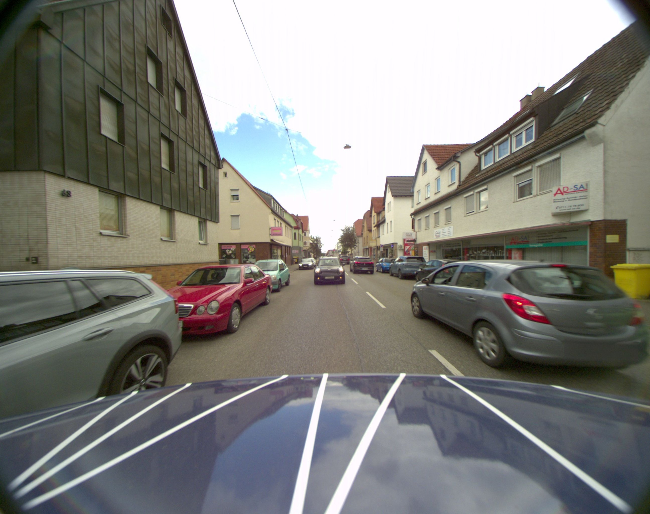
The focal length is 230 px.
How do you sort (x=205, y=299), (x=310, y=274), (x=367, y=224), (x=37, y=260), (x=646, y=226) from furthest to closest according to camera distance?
(x=367, y=224) > (x=310, y=274) > (x=646, y=226) > (x=37, y=260) > (x=205, y=299)

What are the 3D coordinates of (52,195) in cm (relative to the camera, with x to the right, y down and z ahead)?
(-640, -150, 533)

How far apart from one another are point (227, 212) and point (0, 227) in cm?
2032

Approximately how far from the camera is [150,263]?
824 centimetres

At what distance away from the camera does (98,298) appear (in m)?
2.24

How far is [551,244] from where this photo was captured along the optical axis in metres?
9.85

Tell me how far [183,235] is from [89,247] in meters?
4.07

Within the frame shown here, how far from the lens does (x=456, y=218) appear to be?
16622 mm

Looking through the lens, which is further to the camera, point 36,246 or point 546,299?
point 36,246

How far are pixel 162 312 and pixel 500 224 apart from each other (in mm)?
15060

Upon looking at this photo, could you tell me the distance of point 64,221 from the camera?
5.57 m

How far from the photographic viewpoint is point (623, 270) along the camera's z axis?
282 inches

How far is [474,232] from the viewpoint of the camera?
1450cm

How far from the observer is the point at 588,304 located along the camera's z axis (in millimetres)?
2072

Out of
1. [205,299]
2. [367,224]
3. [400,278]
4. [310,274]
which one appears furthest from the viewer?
[367,224]

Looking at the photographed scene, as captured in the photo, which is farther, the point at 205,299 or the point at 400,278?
the point at 400,278

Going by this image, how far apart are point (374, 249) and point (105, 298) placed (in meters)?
47.2

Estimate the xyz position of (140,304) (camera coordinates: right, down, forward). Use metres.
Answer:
(-2.16, 0.51, 2.65)

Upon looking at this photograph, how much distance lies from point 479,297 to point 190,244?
37.0 ft

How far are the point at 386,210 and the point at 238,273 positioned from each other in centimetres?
3296

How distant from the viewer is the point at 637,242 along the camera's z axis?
25.2 feet

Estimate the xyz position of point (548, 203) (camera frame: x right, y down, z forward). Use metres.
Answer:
(9.34, -2.35, 9.59)

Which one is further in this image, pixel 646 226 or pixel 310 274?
pixel 310 274
